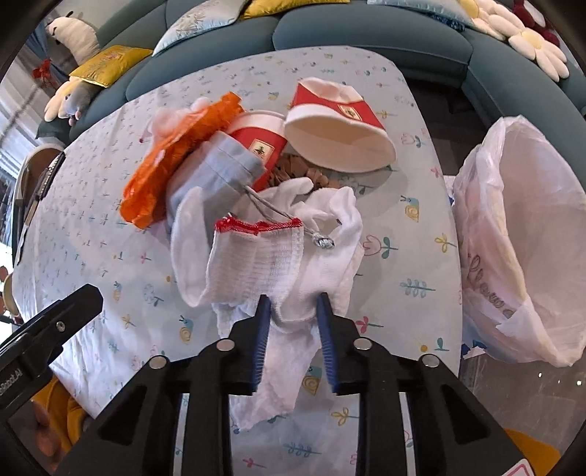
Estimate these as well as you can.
orange plastic bag pixel ... (176, 154)
3D distance between the spot at (223, 328) and the spot at (199, 90) ... 34 cm
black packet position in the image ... Not in the image
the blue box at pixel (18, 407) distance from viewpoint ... No blue box visible
distance from the spot at (254, 124) to the spot at (279, 423) ... 21 cm
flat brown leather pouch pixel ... Not in frame
